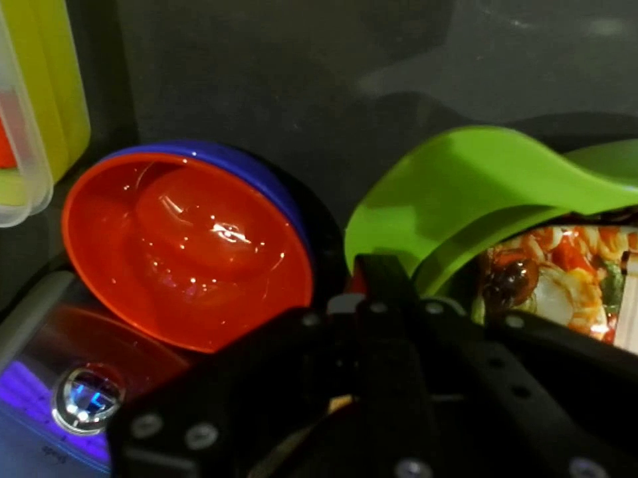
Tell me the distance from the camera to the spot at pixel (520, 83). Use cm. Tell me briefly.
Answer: Approximately 23 cm.
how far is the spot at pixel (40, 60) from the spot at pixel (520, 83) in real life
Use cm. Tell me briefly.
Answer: 22 cm
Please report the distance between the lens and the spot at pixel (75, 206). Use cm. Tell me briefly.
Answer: Depth: 25 cm.
